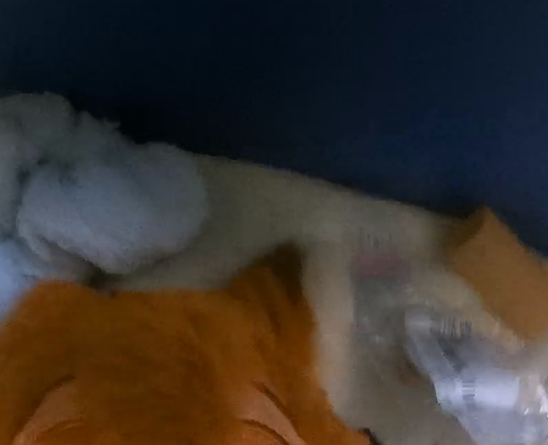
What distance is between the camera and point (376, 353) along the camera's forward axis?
0.118m

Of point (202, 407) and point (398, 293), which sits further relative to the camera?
point (398, 293)

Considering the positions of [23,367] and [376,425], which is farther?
[376,425]

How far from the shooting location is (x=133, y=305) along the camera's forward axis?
9.1 cm

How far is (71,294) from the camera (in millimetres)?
92

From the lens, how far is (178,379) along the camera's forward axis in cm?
8.1

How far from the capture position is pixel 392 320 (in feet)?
0.394

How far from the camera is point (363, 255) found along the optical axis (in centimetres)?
13.1

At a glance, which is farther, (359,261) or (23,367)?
(359,261)

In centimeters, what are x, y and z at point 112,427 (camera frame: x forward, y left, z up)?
(7.0, 3.0, -3.9)

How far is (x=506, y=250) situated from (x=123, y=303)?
4.64 inches

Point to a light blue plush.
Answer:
(51, 210)

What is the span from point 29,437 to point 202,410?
3.6 cm

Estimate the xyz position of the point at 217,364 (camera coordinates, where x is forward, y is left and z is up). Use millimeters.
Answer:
(86, 12, -30)

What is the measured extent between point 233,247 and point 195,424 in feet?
0.204

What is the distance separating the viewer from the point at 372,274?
129 mm

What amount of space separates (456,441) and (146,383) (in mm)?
95

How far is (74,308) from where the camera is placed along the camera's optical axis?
9.0cm

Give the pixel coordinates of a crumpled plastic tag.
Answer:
(473, 382)
